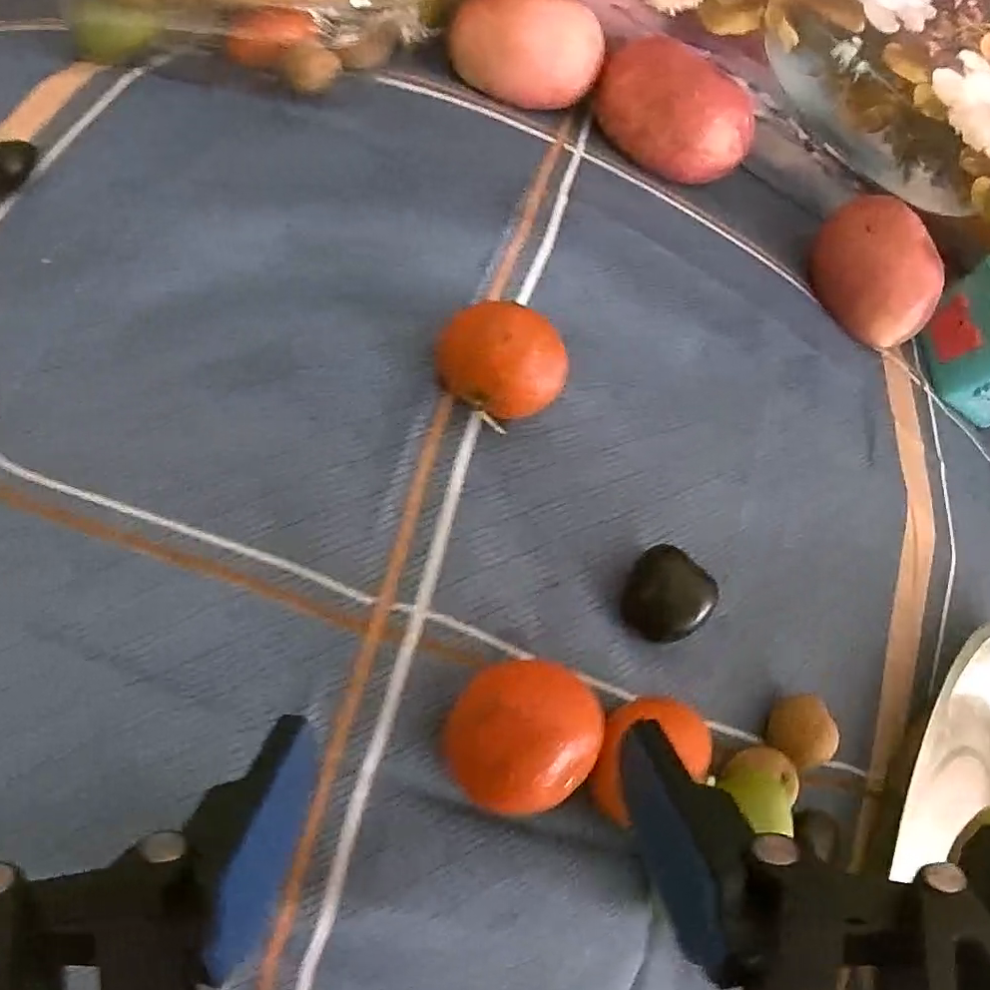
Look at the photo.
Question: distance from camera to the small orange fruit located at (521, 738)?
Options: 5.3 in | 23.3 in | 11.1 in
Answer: 5.3 in

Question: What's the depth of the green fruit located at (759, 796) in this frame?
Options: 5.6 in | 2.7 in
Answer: 5.6 in

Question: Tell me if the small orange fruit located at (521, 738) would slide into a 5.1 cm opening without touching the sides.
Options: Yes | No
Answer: Yes

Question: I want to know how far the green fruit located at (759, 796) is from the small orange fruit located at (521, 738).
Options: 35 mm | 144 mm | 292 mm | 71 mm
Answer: 71 mm

